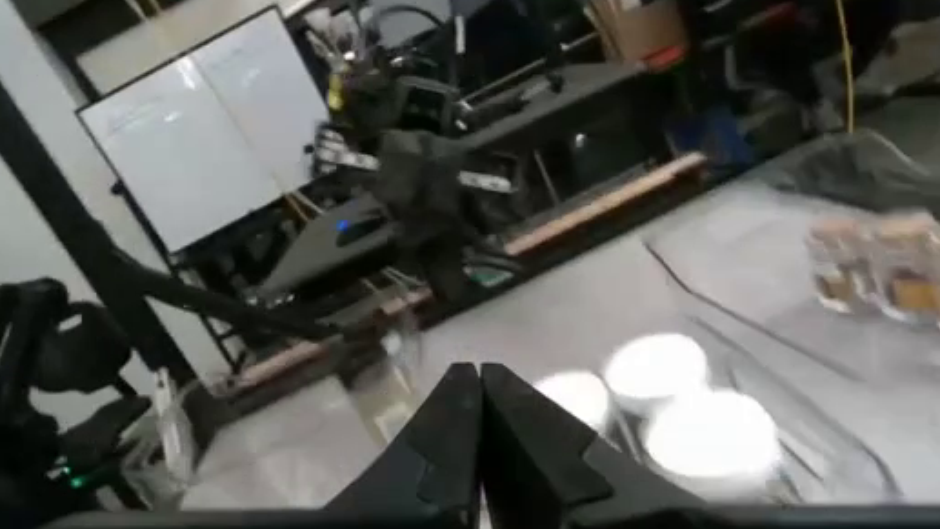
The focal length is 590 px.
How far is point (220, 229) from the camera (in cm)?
322.8
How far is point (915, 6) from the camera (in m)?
2.490
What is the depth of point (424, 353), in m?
0.678
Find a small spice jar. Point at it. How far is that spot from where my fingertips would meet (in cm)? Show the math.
Where the fingertips would meet: at (484, 388), depth ≈ 10.9 cm
Small spice jar: at (899, 233), depth ≈ 35.5 cm
Forward = object depth - fingertip depth = 35.5 - 10.9 = 24.6 cm
Right of the fingertips ≈ 27.7 cm
Down from the fingertips ≈ -5.1 cm
Straight-line distance = √(forward² + right² + down²) = √(24.6² + 27.7² + (-5.1)²) = 37.4 cm
